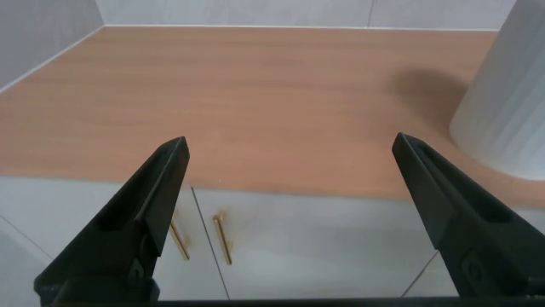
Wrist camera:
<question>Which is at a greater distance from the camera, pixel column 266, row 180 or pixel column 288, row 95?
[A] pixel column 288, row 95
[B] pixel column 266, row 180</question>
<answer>A</answer>
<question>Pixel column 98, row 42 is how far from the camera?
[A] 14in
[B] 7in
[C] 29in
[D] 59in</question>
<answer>C</answer>
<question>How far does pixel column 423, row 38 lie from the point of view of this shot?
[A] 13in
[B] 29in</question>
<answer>B</answer>
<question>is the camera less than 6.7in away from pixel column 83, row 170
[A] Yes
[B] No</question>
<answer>B</answer>
